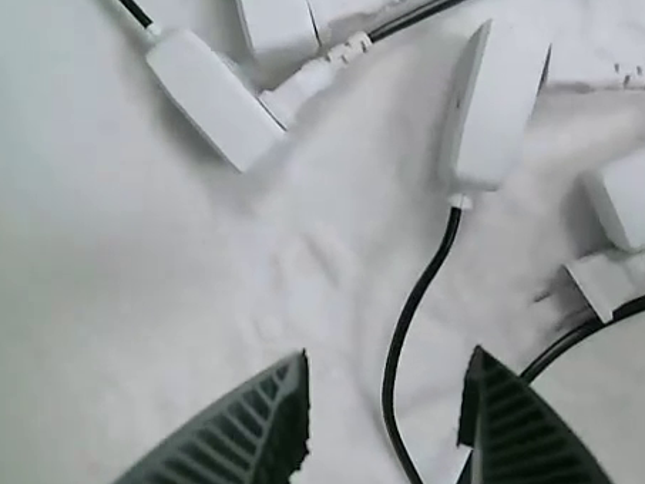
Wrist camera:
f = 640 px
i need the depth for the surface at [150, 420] 26.0 cm
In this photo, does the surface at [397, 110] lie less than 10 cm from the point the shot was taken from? no
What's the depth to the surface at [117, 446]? 26.4 cm
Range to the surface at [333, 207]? 23.2 cm
